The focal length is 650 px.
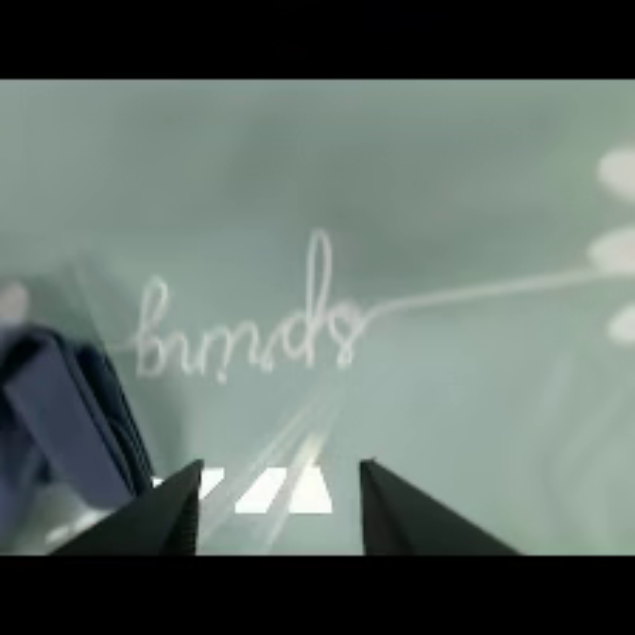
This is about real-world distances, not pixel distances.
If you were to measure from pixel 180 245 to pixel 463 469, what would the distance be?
0.12 m

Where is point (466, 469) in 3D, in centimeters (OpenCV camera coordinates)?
(6.4, 3.9, 21.8)

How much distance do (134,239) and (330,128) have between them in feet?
0.28

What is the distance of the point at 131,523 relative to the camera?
0.475ft

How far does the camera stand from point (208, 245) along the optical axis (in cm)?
22.5

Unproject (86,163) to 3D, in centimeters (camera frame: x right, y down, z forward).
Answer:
(-6.8, -6.8, 23.3)

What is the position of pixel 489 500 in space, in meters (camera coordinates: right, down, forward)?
(0.072, 0.050, 0.219)

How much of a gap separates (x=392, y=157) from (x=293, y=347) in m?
0.07

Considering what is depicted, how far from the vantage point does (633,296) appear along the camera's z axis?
0.17 metres

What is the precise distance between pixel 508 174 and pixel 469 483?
103 mm

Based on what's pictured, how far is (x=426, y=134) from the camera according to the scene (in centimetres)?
17.8

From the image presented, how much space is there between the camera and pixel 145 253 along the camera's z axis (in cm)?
23.9

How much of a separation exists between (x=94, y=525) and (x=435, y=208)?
0.12 meters

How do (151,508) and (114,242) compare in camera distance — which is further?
(114,242)

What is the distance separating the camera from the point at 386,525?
165 millimetres

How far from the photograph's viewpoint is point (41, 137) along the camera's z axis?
0.775ft

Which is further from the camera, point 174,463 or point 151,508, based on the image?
point 174,463

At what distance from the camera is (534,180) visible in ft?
0.56

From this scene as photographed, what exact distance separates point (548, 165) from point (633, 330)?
0.05 meters

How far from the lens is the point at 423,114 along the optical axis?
6.96 inches
